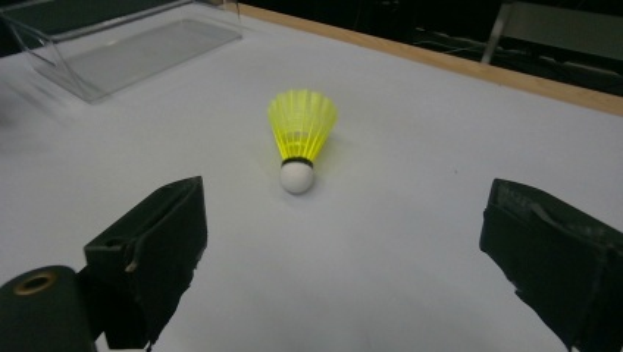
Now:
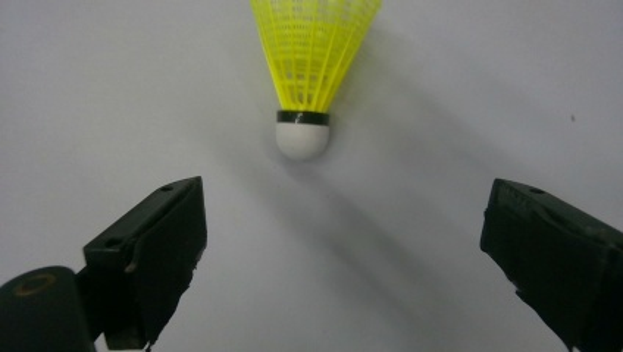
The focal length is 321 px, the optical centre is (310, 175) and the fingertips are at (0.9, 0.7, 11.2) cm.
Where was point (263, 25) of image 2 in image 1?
[276, 118]
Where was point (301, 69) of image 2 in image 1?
[297, 136]
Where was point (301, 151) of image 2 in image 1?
[297, 184]
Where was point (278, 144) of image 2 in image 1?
[282, 182]
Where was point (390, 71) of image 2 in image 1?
[346, 155]
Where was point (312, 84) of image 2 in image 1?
[303, 143]
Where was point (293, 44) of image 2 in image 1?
[293, 124]
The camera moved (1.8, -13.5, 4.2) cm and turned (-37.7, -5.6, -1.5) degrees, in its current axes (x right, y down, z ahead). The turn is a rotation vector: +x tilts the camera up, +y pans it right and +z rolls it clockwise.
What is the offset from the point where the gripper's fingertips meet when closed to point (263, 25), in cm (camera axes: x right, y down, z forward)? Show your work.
In image 1: (276, 118)
Lens distortion: small
Corrected for the turn = (276, 118) rotated by (37.7, 5.6, 1.5) degrees = (306, -178)
Shift in y = -178 - 25 = -203 px
Pixels from centre = -178 - 175 = -353 px
Depth = (focal length × move down - pixels from centre × move ahead) / shift = (321 × (-13.5) - (-353) × 4.2) / (-203) = (-4333.5 - (-1482.6)) / (-203) = -2850.9 / (-203) = 14.0 cm
Right of the camera = (x - centre x) × depth / focal length = (263 - 310) × 14.0 / 321 = -2.0 cm
Down from the camera = (y - centre y) × depth / focal length = (25 - 175) × 14.0 / 321 = -6.5 cm
From the fingertips = (right, down, depth) - fingertips = (-2.0, -6.5, 14.0) - (0.9, 0.7, 11.2) = (-2.9, -7.2, 2.8) cm
If I closed now, would that point be between the fingertips? no
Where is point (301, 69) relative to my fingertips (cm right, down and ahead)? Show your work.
In image 1: (297, 136)
Lens distortion: small
Corrected for the turn = (297, 136) rotated by (37.7, 5.6, 1.5) degrees = (336, -142)
Shift in y = -142 - 69 = -211 px
Pixels from centre = -142 - 175 = -317 px
Depth = (focal length × move down - pixels from centre × move ahead) / shift = (321 × (-13.5) - (-317) × 4.2) / (-211) = (-4333.5 - (-1331.4)) / (-211) = -3002.1 / (-211) = 14.2 cm
Right of the camera = (x - centre x) × depth / focal length = (301 - 310) × 14.2 / 321 = -0.4 cm
Down from the camera = (y - centre y) × depth / focal length = (69 - 175) × 14.2 / 321 = -4.7 cm
From the fingertips = (right, down, depth) - fingertips = (-0.4, -4.7, 14.2) - (0.9, 0.7, 11.2) = (-1.3, -5.4, 3.0) cm
If I closed now, would that point be between the fingertips? no
